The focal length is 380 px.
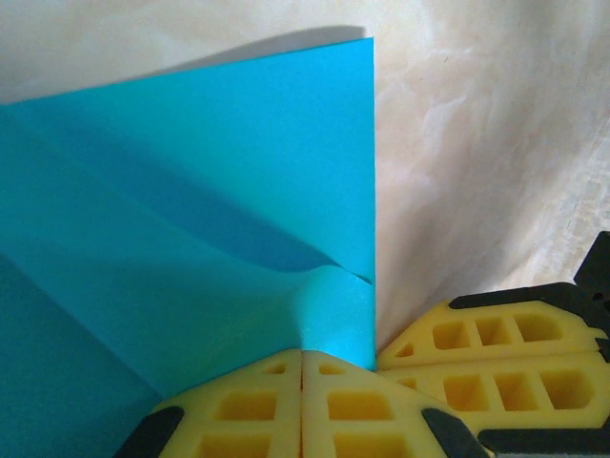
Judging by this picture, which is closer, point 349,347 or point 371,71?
point 371,71

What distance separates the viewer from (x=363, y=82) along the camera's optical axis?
0.248 feet

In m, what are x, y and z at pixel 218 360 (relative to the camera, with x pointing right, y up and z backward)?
(-0.016, -0.026, -0.075)

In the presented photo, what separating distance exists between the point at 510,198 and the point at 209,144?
14.0 cm

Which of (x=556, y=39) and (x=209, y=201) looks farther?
(x=556, y=39)

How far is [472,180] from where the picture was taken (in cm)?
12.7

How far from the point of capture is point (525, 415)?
0.294 feet

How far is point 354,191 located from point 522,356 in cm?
6.8

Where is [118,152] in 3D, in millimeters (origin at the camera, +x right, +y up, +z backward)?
(-25, 11, -51)

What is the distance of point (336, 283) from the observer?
3.59 inches

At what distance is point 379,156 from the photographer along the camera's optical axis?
90mm

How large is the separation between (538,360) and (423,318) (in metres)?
0.035

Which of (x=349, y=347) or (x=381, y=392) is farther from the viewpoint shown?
(x=349, y=347)

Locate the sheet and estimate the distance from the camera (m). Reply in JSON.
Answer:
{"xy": [219, 191], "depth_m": 0.063}

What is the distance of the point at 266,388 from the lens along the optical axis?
7.2 cm

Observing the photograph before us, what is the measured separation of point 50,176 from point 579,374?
0.392 ft

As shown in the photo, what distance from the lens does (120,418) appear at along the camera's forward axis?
64mm

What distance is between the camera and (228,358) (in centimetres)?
7.6
